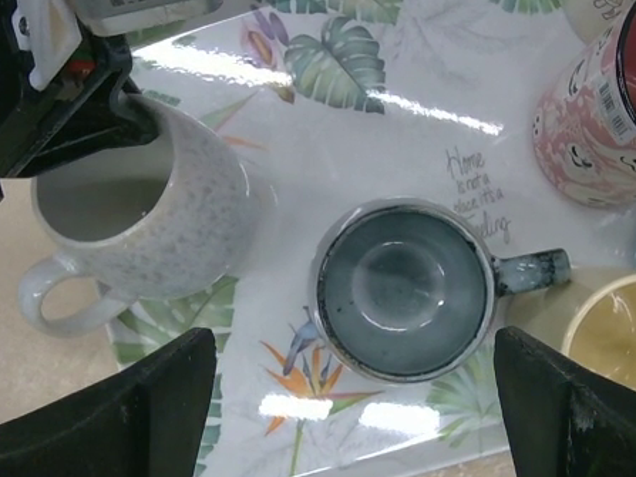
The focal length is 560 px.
The surface at x=504, y=248 lies at roughly 32.8 cm from the camera.
The real-world distance between the surface at x=197, y=63 and the surface at x=443, y=103 is approximately 15.2 cm.
The distance between the lens and the surface at x=197, y=63 is 35.5 cm.
From where the picture was taken, the surface at x=111, y=76 is about 20.6 cm away.
The distance between the lens and the surface at x=493, y=32 is 33.7 cm.
